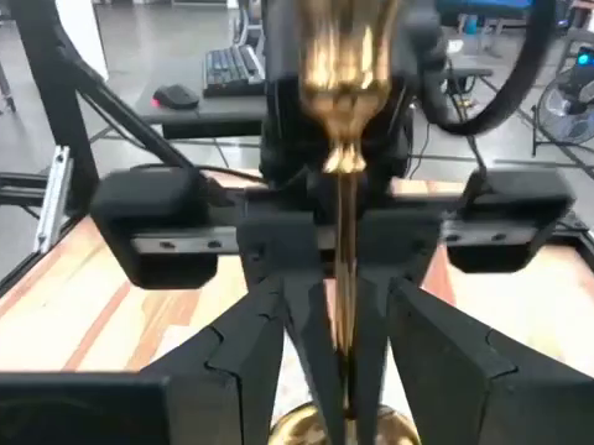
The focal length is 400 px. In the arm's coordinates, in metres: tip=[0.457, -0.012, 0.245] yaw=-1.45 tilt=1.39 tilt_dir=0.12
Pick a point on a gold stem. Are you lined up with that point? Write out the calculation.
Gold stem: at (345, 323)
Going straight down, the gripper lands at: (331, 350)
Offset right in the image ~ 0.005 m
Offset up in the image ~ 0.010 m
Image right, in the arm's axes = (cos(yaw), sin(yaw)) = (cos(-1.45), sin(-1.45)) = (0.121, -0.993)
Image up, in the arm's axes = (-sin(yaw), cos(yaw)) = (0.993, 0.121)
Move = offset right * image right + offset up * image up = 0.005 * (0.121, -0.993) + 0.010 * (0.993, 0.121) = (0.011, -0.004) m
Goal = tip + move = (0.457, -0.012) + (0.011, -0.004) = (0.468, -0.016) m
Length of the move = sqrt(0.011**2 + (-0.004)**2) = 0.012 m
Lined up (within 0.02 m)? 0.012 < 0.02, so yes
